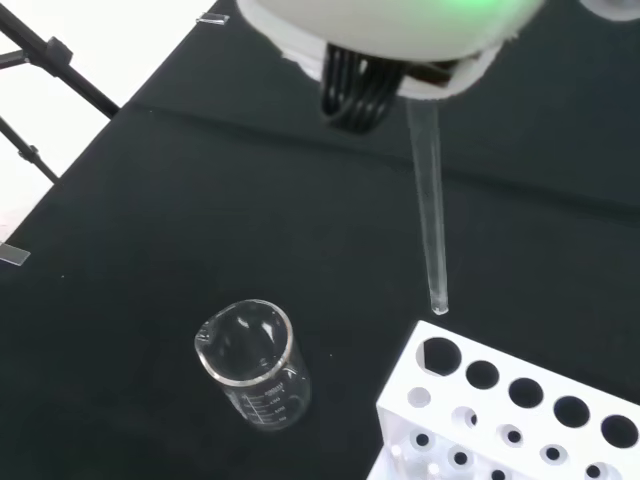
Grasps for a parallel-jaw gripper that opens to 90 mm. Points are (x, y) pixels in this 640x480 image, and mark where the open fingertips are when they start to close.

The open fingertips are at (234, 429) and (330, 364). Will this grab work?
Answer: No

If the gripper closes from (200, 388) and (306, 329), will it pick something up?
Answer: Yes

